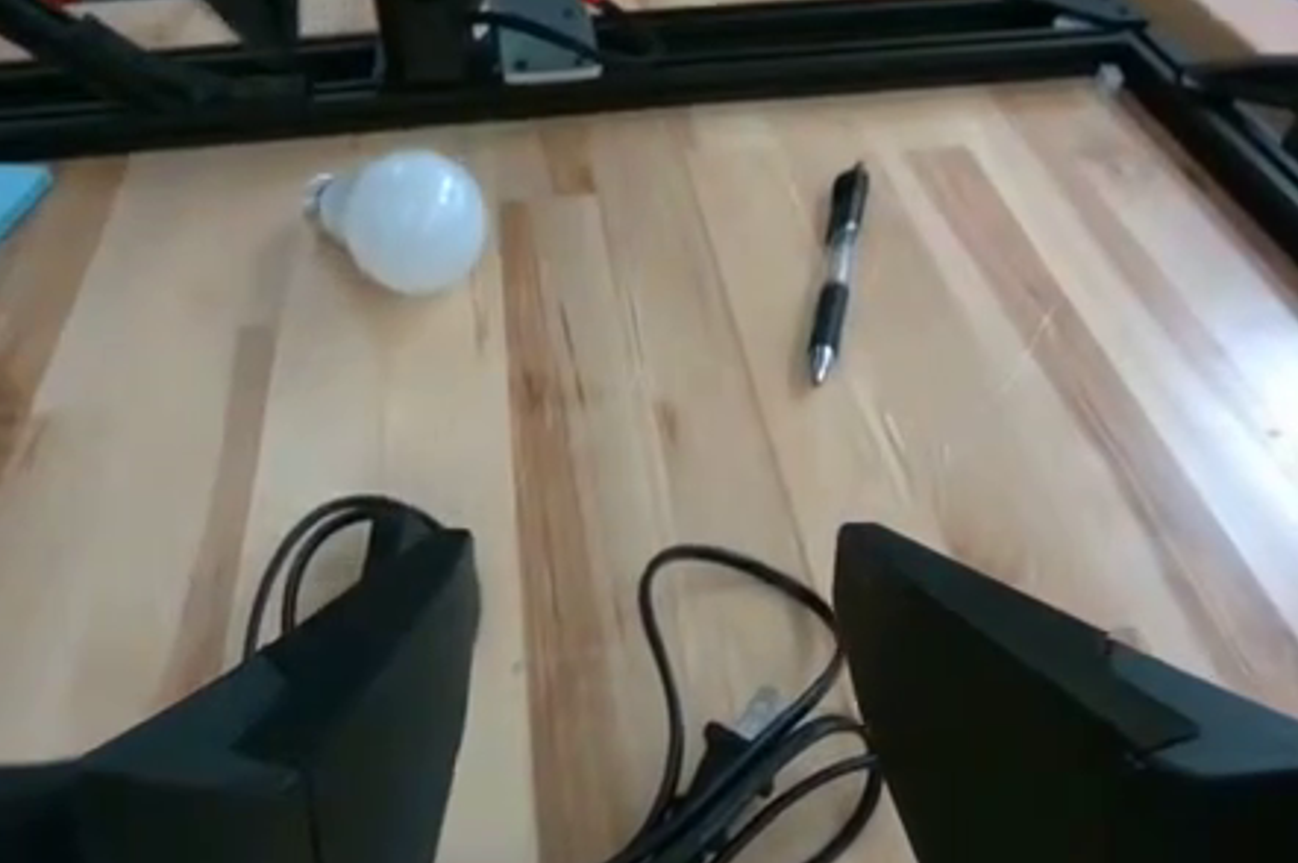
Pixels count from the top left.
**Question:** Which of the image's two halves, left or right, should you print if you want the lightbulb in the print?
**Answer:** left

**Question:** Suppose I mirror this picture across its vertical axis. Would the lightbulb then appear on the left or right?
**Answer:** right

